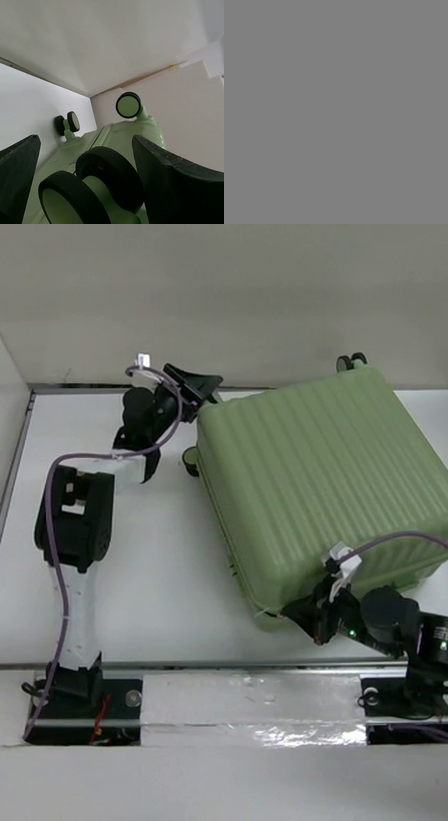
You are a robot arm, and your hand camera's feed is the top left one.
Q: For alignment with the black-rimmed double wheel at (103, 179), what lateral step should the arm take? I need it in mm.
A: right 12 millimetres
